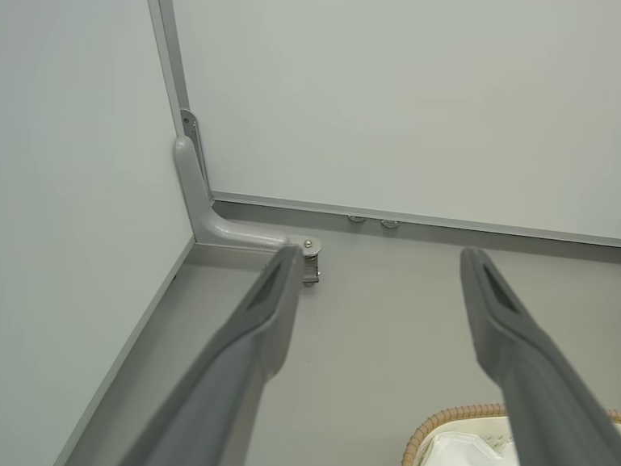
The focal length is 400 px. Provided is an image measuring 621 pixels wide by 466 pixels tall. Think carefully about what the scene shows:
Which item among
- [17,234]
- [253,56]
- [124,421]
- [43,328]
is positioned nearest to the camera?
[17,234]

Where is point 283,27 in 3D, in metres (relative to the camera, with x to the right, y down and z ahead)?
(-0.038, -0.296, 0.576)

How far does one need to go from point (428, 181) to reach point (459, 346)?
0.955 ft

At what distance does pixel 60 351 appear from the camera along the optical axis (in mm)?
409

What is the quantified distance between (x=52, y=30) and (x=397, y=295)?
57.0 cm

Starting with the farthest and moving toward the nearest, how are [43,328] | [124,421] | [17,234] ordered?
[124,421], [43,328], [17,234]

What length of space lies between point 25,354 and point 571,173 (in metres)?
0.78

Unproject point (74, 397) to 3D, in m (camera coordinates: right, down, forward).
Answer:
(-0.243, 0.172, 0.438)

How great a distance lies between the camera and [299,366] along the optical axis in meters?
0.59

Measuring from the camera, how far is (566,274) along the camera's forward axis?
0.72 metres

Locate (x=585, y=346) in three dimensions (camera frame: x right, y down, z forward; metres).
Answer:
(0.461, 0.191, 0.598)

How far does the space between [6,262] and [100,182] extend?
0.13 metres

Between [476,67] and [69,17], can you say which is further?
[476,67]

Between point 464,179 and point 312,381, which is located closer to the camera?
point 312,381

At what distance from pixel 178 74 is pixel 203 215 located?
0.22 metres

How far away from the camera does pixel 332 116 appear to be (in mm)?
648

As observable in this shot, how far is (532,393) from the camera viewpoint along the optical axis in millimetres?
60

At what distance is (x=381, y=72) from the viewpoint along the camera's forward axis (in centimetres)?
58.9

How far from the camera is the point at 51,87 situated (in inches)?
14.10

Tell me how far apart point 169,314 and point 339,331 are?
27.4 cm

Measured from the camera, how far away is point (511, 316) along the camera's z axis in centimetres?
7.3

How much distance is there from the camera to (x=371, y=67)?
0.59 meters

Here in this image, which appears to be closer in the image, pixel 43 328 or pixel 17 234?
pixel 17 234
